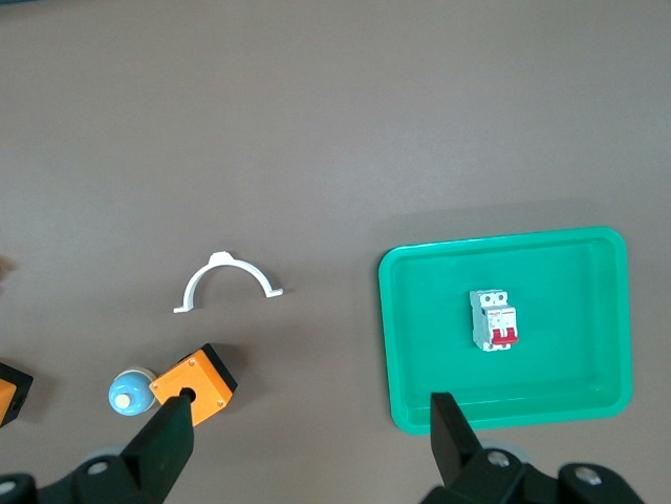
To pick up the breaker at 495,320, how wide is it across (centimeters)?
Around 5.5 cm, I'd say.
How far apart are the breaker at 495,320 and the white clip at 220,257 in real space, point to point (centimeters)?
Roughly 36.9 cm in a straight line.
